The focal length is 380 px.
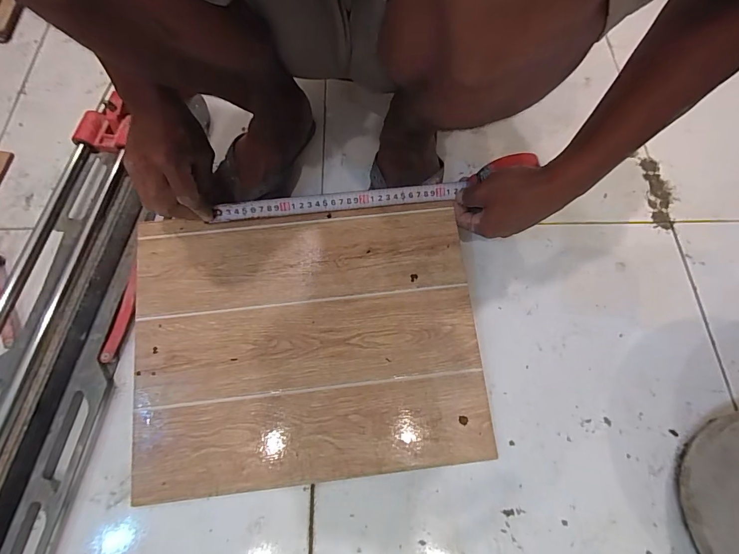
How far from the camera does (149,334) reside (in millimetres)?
437

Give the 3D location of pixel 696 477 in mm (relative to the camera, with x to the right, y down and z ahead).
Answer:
(330, 202, 378)

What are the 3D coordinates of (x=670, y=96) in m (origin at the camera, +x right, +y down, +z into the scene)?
(0.254, -0.152, 0.316)

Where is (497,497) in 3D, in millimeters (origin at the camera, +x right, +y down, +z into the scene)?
(140, 242, 410)

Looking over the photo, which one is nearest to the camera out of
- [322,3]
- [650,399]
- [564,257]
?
[322,3]

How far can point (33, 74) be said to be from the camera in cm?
63.0

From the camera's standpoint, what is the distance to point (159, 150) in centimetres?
38.3

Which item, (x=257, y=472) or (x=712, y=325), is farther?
(x=712, y=325)

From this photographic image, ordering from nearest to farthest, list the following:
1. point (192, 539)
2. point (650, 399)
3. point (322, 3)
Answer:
point (322, 3) → point (192, 539) → point (650, 399)

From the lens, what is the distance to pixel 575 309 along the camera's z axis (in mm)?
486

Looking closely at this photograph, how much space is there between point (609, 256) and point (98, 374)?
0.663 metres

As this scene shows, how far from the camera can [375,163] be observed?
0.509m

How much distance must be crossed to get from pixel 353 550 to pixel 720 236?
24.88 inches

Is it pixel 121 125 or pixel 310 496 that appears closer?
pixel 310 496

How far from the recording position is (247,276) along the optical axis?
45.6 centimetres

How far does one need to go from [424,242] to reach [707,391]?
15.18 inches

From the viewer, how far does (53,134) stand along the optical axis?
23.20 inches

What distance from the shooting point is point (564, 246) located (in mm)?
518

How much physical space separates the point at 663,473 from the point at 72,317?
713mm

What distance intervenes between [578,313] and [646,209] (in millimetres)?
203

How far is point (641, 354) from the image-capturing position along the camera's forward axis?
461 millimetres

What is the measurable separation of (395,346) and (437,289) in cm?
8.7
